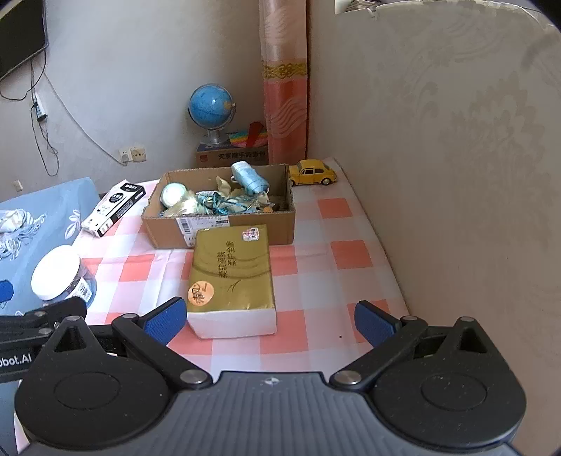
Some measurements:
How do the surface at (368,309) and the surface at (276,378) compare, which is closer to the camera?
=> Pretty sure it's the surface at (276,378).
How much extra depth does the surface at (264,214) have over the surface at (330,343)?
=> The gap is 0.071 metres.
How far is the surface at (63,308) from me, looking through this camera?
=> It's roughly 0.121 metres from the lens.
Guess how far the surface at (403,81) is from the lens.
=> I'd estimate 0.260 metres.
